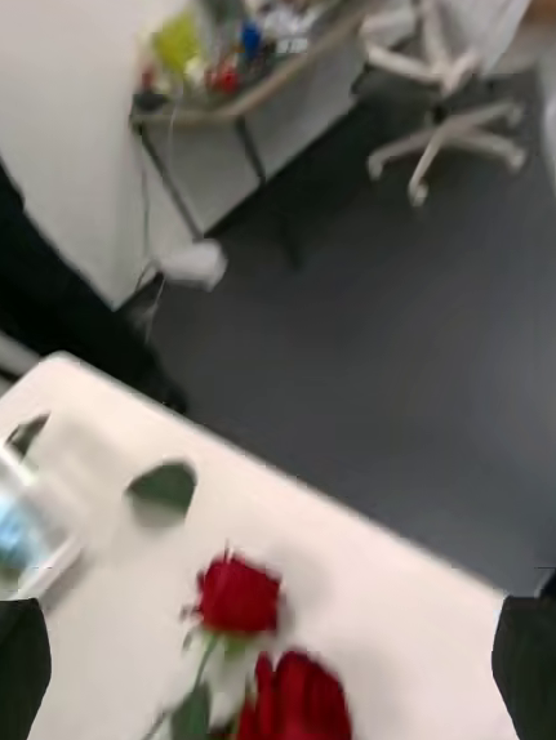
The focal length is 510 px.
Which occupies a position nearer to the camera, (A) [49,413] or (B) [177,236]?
(A) [49,413]

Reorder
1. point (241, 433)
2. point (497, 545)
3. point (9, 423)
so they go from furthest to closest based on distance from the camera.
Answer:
point (241, 433) > point (497, 545) > point (9, 423)

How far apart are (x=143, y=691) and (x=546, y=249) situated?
1747mm

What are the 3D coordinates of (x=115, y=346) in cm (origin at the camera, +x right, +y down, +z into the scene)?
(-56.4, -8.3, 173.7)

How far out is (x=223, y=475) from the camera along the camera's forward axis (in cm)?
59.9

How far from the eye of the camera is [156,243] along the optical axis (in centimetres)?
250.5

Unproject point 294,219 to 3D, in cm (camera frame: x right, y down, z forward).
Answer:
(7.9, -72.1, 242.9)

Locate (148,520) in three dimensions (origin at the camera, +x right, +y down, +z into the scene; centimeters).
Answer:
(-15.2, 17.7, 59.3)

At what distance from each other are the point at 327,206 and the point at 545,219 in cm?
95.6

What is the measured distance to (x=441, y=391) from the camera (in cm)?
146.9

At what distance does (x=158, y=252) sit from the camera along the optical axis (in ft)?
8.288

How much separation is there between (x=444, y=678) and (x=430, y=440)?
1.033 metres

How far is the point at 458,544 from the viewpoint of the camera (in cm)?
117.8

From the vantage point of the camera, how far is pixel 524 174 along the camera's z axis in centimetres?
201.5

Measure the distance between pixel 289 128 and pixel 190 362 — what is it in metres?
1.548

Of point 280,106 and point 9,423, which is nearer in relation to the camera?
point 9,423

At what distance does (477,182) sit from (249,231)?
105.8cm

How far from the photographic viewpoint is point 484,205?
1967 mm

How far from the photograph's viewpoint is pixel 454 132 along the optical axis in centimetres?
210.9

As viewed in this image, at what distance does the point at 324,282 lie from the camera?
6.605 ft

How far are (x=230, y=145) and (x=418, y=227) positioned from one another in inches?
43.32

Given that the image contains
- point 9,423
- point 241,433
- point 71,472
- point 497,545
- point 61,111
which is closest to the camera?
point 71,472

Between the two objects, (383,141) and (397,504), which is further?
(383,141)
